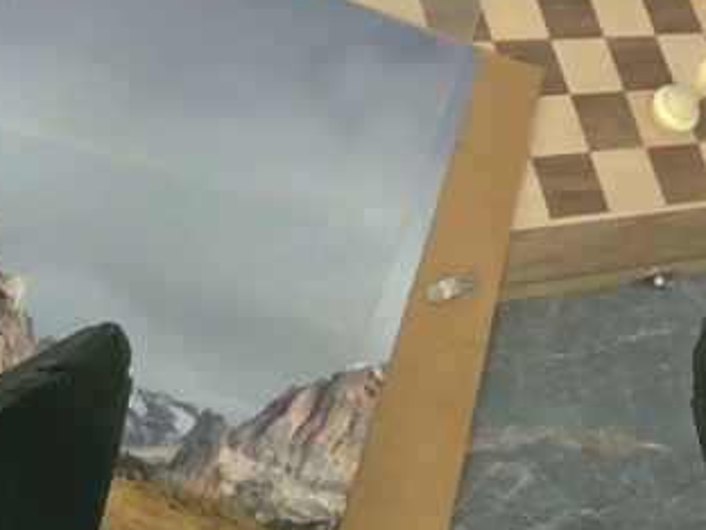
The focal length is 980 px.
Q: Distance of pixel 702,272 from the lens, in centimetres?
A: roughly 45.5 cm
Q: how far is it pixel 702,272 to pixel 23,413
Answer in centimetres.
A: roughly 39.7 cm
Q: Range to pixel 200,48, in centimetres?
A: roughly 40.0 cm
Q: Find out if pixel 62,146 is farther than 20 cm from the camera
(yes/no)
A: yes
